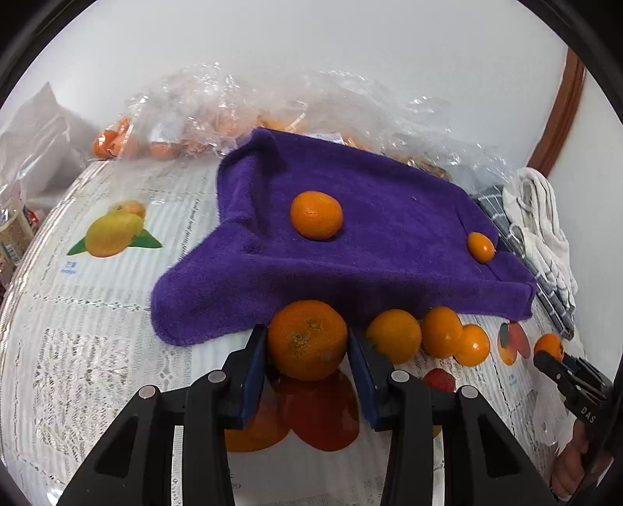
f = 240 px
Measured point to point, the large orange at pixel (308, 339) and the mandarin at pixel (316, 215) are 3.8 in apart.
Measured point to point, the purple towel at pixel (374, 249) and the small kumquat at pixel (482, 247) are 6.2 in apart.
Measured point to point, point (231, 130) and point (440, 340) are 10.8 in apart.
Measured point to point, point (201, 118) and point (308, 99) are 5.7 in apart.
Measured point to point, point (372, 191) and point (240, 182) are 6.7 in apart.
From the lens, the mandarin at pixel (316, 215) is about 6.6 in away.
From the viewpoint of this photo, the purple towel at pixel (374, 249) is 7.7 in away.
